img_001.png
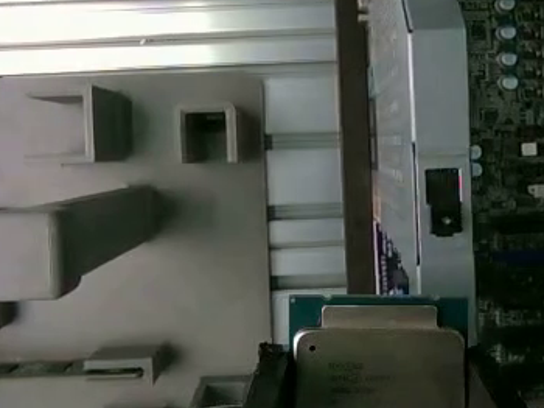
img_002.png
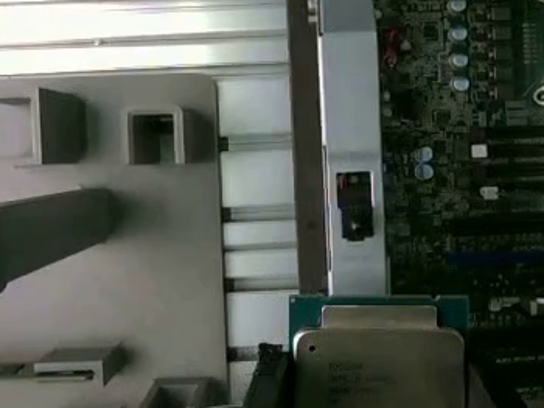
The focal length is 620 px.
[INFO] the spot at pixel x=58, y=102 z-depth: 12.9 inches
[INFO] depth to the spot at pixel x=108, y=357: 13.5 inches
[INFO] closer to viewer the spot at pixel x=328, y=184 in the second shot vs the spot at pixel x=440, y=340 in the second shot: the spot at pixel x=440, y=340 in the second shot
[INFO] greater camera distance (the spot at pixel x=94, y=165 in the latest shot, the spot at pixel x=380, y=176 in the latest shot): the spot at pixel x=94, y=165 in the latest shot
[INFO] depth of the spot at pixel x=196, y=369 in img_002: 14.0 inches
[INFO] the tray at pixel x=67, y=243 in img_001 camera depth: 8.6 inches
